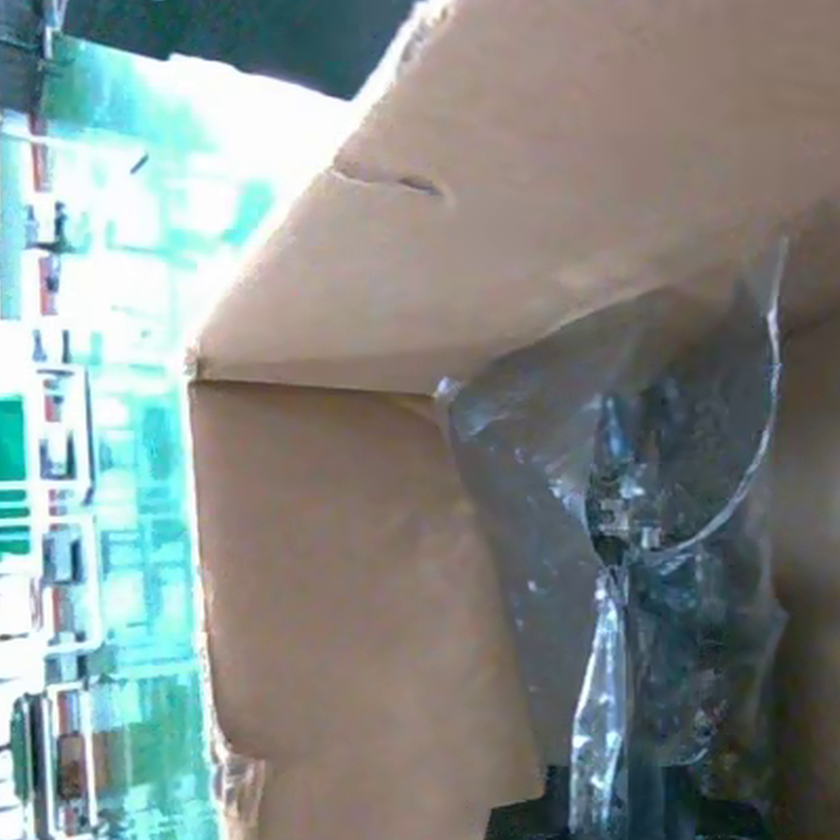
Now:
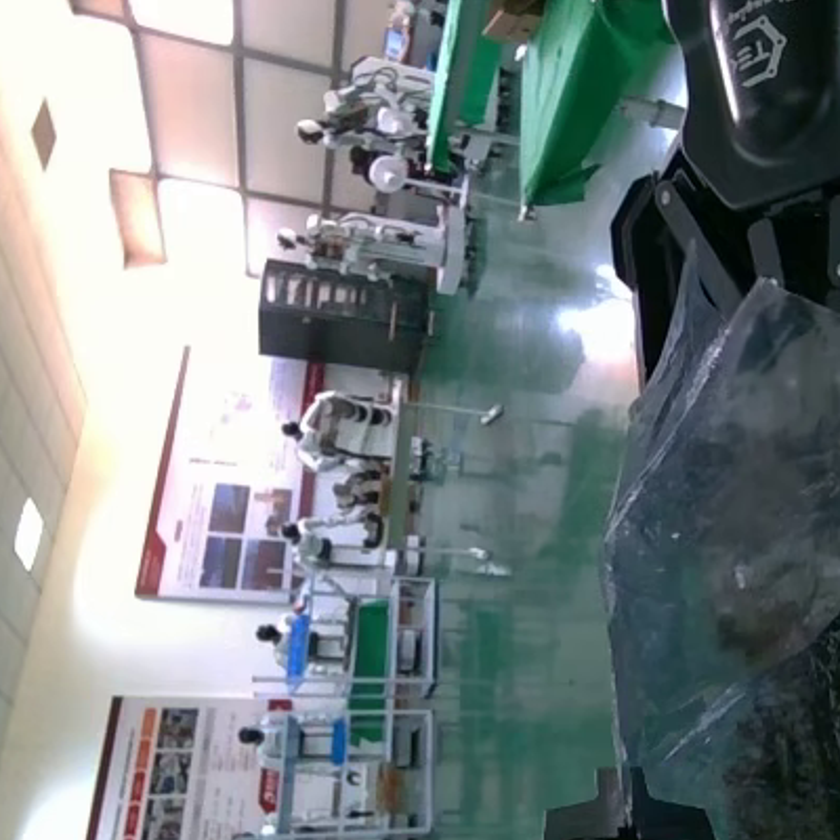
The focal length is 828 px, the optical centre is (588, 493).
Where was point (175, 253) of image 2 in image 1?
out of view
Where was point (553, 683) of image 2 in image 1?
hidden
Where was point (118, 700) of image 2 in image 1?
out of view
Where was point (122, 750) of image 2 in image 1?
out of view
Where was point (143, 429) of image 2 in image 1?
out of view
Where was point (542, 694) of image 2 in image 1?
hidden
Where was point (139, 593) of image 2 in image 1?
out of view
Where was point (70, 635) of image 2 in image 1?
out of view
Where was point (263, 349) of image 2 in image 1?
out of view
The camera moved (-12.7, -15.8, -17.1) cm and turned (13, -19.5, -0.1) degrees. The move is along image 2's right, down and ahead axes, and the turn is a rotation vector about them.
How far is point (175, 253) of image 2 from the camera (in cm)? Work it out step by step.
In image 1: out of view, so can't triangulate
Estimated depth ~ 748.9 cm
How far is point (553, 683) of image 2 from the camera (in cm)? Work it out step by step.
In image 1: hidden, so can't triangulate
Estimated depth ~ 362.4 cm
